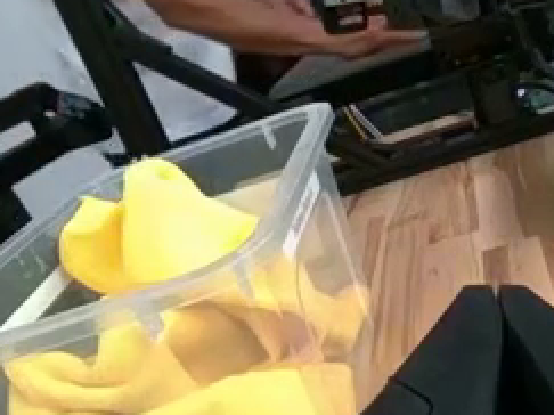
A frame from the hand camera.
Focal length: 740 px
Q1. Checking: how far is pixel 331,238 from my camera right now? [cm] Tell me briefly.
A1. Looking through the camera, pixel 331,238 is about 45.0 centimetres away.

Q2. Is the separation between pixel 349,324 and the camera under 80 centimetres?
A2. Yes.

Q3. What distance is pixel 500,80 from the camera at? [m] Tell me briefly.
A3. In camera coordinates, pixel 500,80 has a depth of 0.726 metres.

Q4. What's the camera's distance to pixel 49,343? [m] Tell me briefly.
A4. Along the camera's viewing axis, pixel 49,343 is 0.299 metres out.

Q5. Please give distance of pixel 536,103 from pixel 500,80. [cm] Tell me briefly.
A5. The straight-line distance between pixel 536,103 and pixel 500,80 is 6.4 centimetres.

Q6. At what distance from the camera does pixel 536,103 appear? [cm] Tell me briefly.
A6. Pixel 536,103 has a depth from the camera of 76.0 centimetres.

